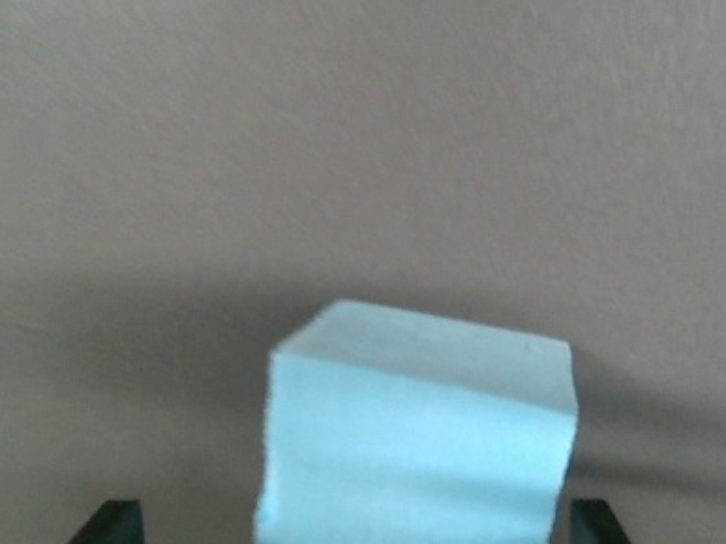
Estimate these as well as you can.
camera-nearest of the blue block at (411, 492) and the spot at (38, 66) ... the blue block at (411, 492)
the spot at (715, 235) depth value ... 18 centimetres
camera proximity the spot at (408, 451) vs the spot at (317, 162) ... the spot at (408, 451)
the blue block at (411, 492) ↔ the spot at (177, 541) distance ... 11 centimetres
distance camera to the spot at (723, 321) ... 18 centimetres
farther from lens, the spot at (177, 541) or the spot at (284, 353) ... the spot at (177, 541)
